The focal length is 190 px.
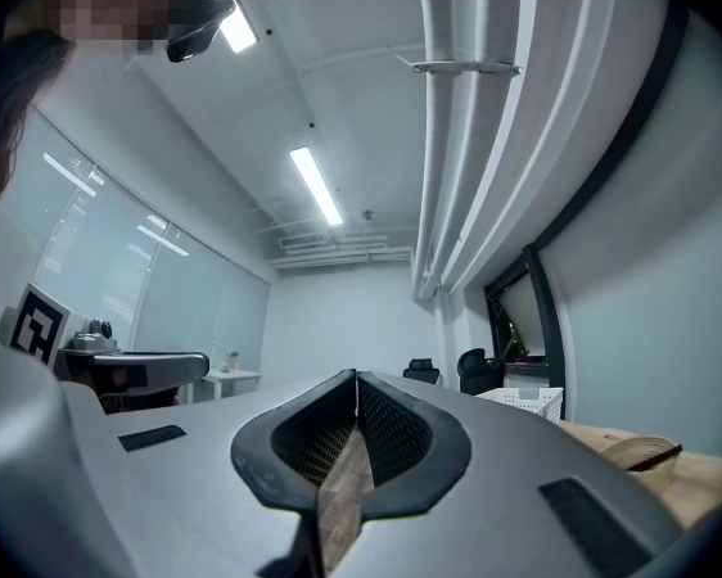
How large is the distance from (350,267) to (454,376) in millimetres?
2554

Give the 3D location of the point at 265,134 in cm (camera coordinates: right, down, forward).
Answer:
(-115.2, -184.8, 178.1)

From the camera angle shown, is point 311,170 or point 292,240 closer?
point 311,170

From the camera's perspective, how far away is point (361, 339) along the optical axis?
3.21 metres

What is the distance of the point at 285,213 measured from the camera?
10.233 ft

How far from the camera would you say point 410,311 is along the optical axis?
3240 mm

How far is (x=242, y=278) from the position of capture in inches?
115.44

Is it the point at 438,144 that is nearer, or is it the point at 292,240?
the point at 438,144

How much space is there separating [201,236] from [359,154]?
7.747ft

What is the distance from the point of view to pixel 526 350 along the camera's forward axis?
1.67 m

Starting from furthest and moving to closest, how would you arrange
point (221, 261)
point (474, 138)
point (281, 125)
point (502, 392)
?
point (221, 261)
point (281, 125)
point (474, 138)
point (502, 392)

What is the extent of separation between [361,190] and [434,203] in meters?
1.81

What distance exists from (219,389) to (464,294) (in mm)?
2994

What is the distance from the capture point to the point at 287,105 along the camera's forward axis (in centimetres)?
148.8

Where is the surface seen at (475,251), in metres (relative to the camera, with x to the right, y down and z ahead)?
(1.097, -0.351, 1.672)

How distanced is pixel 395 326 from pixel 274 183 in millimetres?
2967

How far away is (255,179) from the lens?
94.33 inches

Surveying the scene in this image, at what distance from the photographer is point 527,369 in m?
1.25

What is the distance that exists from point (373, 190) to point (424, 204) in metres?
1.71

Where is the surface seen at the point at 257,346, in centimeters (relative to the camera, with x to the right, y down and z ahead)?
(-185.4, 104.8, 319.9)

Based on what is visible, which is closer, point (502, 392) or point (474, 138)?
point (502, 392)

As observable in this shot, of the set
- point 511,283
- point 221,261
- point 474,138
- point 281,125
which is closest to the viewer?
point 474,138

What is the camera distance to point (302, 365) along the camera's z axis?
318.2 centimetres
